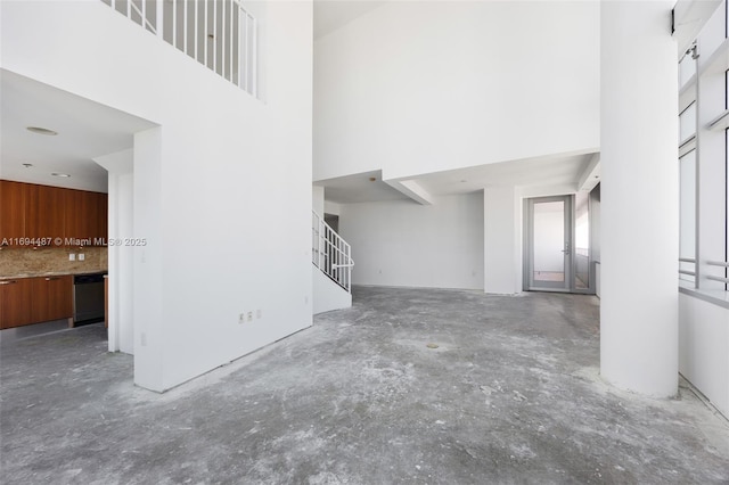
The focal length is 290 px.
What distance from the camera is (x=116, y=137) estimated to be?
105 inches

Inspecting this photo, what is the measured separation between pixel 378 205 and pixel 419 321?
5353mm

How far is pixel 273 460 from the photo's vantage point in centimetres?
167

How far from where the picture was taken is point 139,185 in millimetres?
2611

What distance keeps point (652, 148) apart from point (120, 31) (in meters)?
4.11

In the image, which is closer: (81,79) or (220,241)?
(81,79)

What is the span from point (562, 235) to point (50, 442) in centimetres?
899

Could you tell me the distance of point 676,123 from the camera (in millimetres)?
2227

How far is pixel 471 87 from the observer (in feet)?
16.7

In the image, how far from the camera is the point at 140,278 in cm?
265

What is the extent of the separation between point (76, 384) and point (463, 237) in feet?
26.4

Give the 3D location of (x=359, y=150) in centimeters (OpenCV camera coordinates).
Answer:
(-11, -194, 620)

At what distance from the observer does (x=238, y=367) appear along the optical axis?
9.75ft

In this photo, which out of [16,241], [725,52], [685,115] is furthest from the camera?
[16,241]

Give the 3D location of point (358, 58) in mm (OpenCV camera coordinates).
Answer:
(-137, -4019, 6406)

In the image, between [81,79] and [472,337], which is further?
[472,337]

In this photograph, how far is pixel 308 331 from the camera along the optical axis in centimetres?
418

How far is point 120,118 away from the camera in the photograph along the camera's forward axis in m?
2.31

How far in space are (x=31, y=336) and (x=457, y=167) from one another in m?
6.86

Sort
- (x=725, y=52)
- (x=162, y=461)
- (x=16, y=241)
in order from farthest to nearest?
(x=16, y=241), (x=725, y=52), (x=162, y=461)

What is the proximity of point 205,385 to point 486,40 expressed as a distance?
6.37 m

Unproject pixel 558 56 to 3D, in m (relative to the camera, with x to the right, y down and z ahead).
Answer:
(2.95, -2.83, 4.46)

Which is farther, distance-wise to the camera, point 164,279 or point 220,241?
point 220,241
